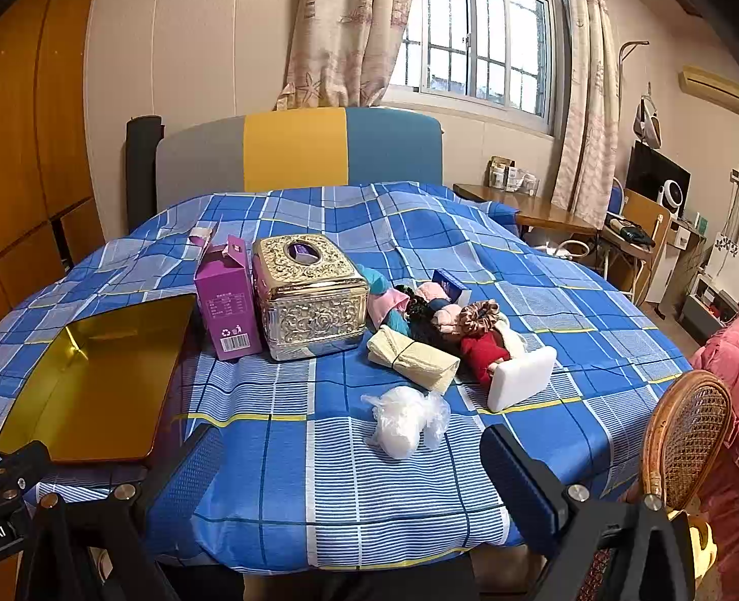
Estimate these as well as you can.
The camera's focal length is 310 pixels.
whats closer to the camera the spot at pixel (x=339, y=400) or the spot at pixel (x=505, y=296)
The spot at pixel (x=339, y=400).
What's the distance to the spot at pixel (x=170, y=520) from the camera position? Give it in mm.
57mm.
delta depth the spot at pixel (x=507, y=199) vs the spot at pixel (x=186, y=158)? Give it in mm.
324mm.
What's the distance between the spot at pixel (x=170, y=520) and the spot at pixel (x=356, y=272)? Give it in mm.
322mm.
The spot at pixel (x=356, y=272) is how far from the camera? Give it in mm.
362mm.
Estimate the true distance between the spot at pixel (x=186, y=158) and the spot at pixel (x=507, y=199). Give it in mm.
1350mm.
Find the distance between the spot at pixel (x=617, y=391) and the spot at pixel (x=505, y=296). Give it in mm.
274mm.
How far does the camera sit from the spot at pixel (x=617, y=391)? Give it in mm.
342mm.
